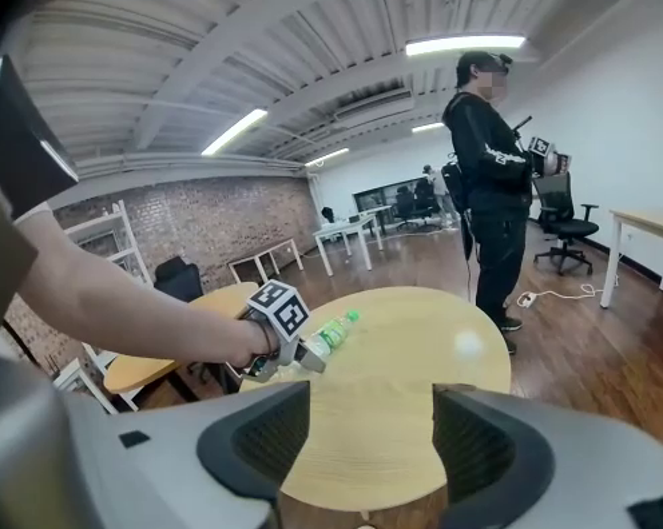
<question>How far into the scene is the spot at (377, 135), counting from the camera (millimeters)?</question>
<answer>4760 millimeters.</answer>
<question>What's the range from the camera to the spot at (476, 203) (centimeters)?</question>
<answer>73.9 centimeters.</answer>
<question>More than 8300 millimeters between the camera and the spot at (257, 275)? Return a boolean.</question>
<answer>False</answer>
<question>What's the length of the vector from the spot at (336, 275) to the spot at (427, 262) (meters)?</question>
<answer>1.412 meters.</answer>
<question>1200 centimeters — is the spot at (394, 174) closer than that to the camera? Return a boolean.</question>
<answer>True</answer>
